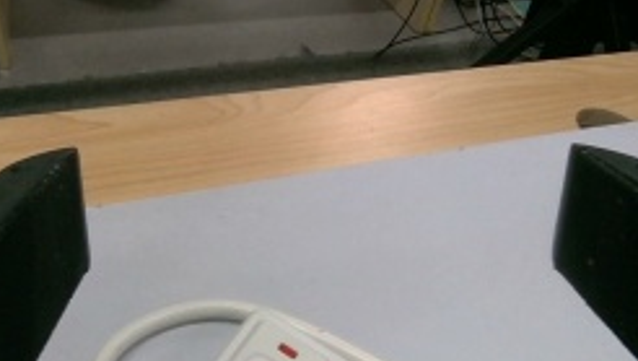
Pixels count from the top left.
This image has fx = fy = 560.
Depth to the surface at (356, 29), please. roughly 1.72m
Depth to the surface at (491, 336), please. roughly 0.25m
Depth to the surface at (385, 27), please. roughly 1.76m
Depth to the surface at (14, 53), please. roughly 1.35m
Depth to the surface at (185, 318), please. roughly 0.22m
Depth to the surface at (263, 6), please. roughly 1.72m
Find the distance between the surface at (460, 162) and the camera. roughly 0.33m
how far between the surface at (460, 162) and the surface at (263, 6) roughly 1.52m
